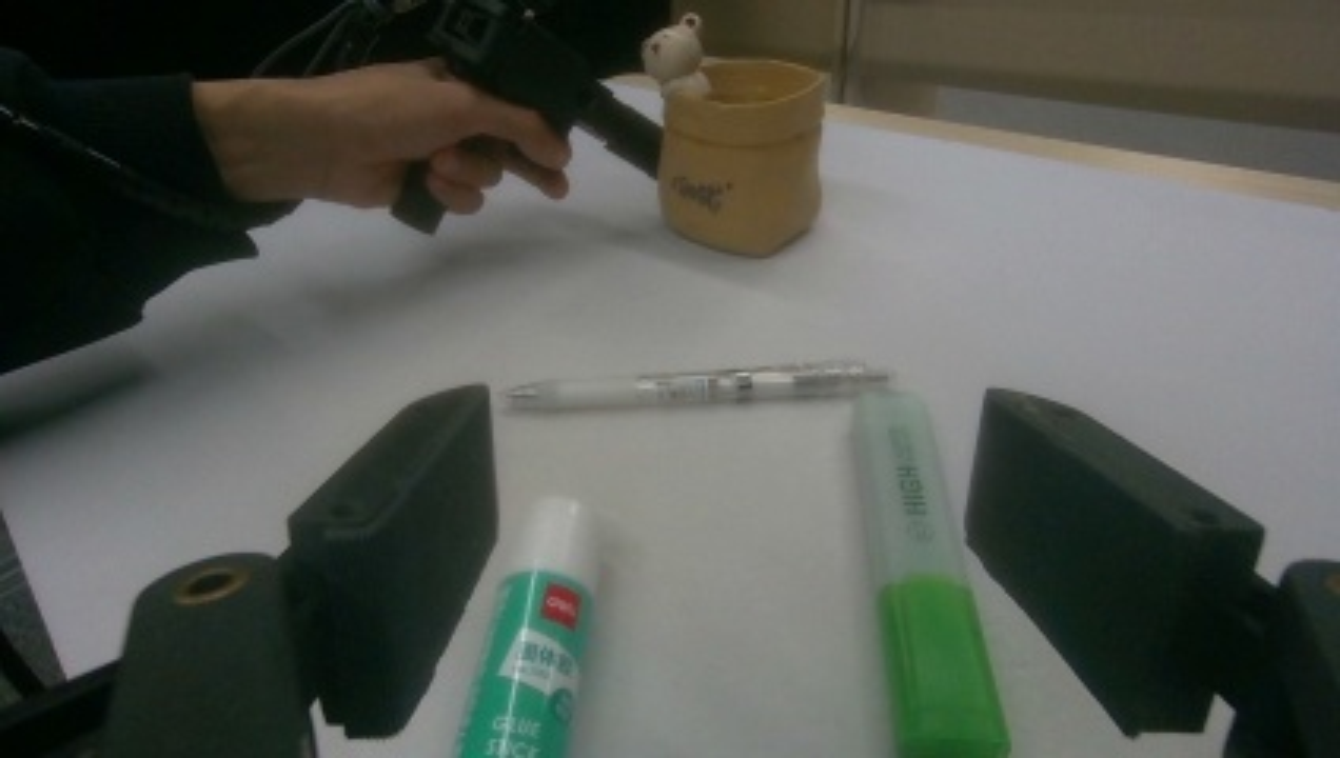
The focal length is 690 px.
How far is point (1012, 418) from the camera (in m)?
0.086
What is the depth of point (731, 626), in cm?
18.8
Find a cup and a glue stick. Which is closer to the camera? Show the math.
Cup: pixel (737, 178), depth ≈ 32.6 cm
Glue stick: pixel (523, 696), depth ≈ 15.1 cm
Compare the depths: 15.1 < 32.6
Answer: glue stick
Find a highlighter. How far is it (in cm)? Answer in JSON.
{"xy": [937, 664], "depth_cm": 15.8}
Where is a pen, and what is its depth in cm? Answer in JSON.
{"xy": [826, 377], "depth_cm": 26.5}
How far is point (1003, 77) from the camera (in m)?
1.518
